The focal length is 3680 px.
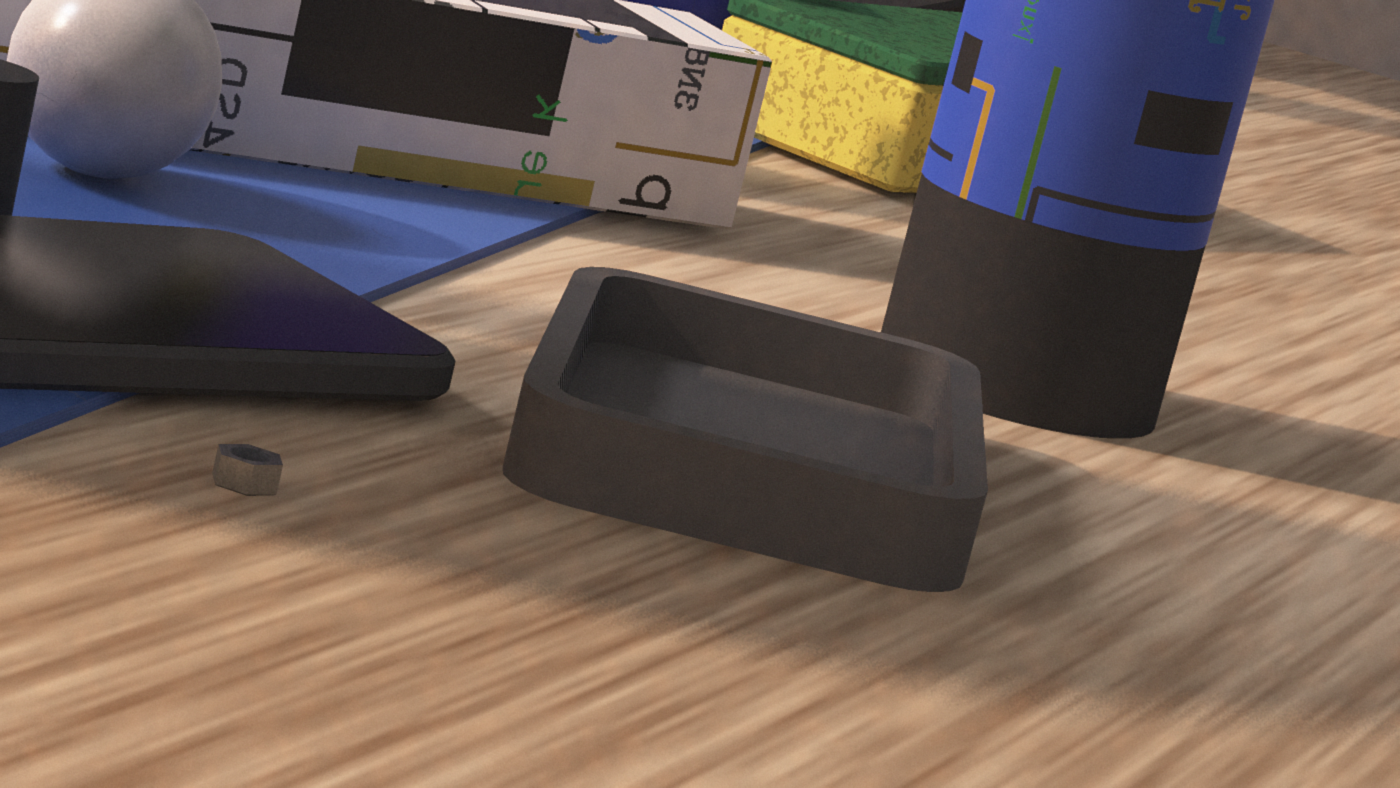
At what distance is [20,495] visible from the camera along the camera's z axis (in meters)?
0.536

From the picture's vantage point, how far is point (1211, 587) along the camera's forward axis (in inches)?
25.49

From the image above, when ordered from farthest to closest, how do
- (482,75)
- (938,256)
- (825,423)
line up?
(482,75)
(938,256)
(825,423)

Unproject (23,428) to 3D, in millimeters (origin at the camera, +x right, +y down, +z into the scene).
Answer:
(-103, 5, 562)

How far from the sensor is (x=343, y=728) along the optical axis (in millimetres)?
474

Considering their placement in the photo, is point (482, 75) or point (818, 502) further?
point (482, 75)

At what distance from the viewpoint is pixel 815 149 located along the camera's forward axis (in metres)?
0.958

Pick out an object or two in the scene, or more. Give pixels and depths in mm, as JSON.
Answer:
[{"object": "tray", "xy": [762, 402], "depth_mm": 687}]

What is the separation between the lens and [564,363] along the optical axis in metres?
0.623

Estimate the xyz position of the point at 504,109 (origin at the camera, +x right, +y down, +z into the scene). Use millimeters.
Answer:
(-43, -63, 812)

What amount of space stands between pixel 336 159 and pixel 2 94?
14.2 centimetres

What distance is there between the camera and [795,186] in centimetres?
93.3

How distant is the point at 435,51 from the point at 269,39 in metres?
0.038

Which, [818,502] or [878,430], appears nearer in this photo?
[818,502]

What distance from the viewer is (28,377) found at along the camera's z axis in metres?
0.578

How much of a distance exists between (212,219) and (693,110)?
0.468ft

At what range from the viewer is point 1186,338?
2.831 ft

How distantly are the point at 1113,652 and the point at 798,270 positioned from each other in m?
0.252
